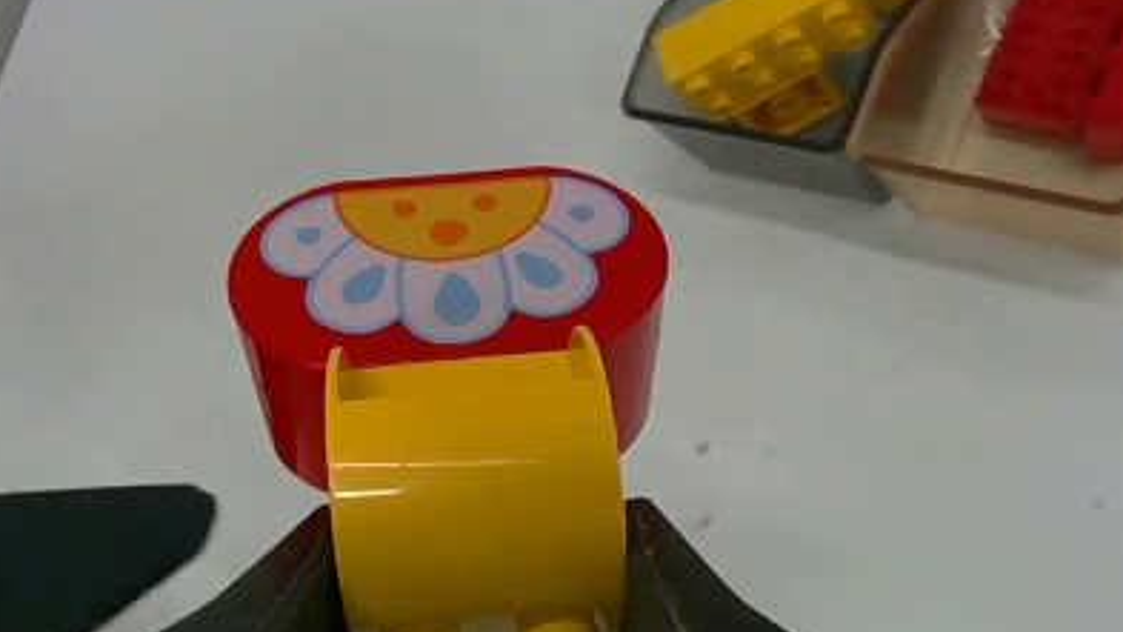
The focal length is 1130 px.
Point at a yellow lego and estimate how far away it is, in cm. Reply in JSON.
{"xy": [478, 507], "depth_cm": 12.5}
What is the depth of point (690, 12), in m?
0.380
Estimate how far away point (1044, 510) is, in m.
0.341
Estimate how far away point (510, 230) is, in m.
0.162
